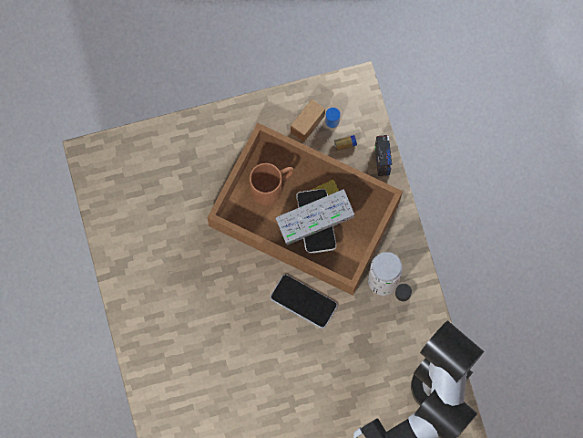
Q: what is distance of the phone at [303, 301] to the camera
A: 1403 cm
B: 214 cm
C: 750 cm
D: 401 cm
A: D
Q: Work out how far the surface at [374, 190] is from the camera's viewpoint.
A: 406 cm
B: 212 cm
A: A
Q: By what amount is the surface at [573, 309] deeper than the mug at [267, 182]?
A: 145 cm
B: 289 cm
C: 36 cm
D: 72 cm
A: D
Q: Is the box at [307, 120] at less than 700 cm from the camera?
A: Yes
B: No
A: A
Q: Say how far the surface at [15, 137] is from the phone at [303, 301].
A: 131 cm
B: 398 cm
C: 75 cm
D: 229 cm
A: A
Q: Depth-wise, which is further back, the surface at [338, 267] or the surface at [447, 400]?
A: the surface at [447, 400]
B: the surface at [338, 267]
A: B
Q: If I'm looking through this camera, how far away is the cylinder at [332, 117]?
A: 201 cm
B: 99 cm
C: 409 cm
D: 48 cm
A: C
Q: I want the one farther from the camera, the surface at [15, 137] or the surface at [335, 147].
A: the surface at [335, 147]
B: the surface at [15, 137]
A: B
